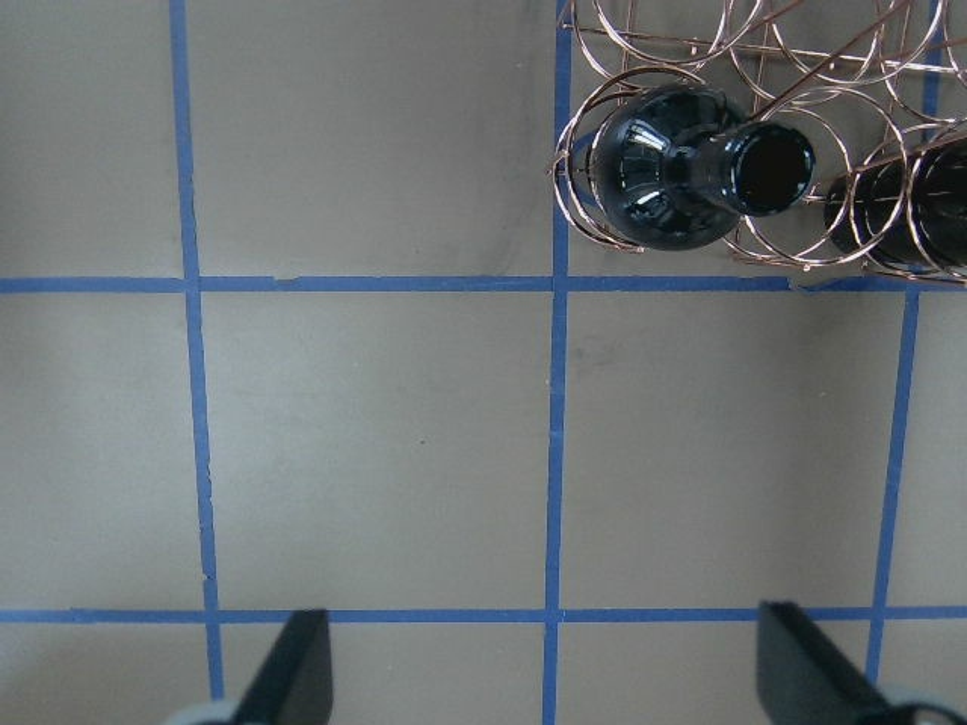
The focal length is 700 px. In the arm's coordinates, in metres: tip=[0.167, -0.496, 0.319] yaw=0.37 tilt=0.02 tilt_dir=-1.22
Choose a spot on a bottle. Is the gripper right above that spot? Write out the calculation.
Bottle: at (680, 165)
Where the gripper would land: (505, 397)
Offset right in the picture ~ 0.062 m
Offset up in the picture ~ 0.120 m
Picture right, in the arm's axes = (cos(yaw), sin(yaw)) = (cos(0.37), sin(0.37)) = (0.932, 0.362)
Picture up, in the arm's axes = (-sin(yaw), cos(yaw)) = (-0.362, 0.932)
Move = offset right * picture right + offset up * picture up = 0.062 * (0.932, 0.362) + 0.120 * (-0.362, 0.932) = (0.014, 0.134) m
Goal = tip + move = (0.167, -0.496) + (0.014, 0.134) = (0.181, -0.362) m
Distance to move = sqrt(0.014**2 + 0.134**2) = 0.135 m
Lined up (within 0.02 m)? 0.135 >= 0.02, so no
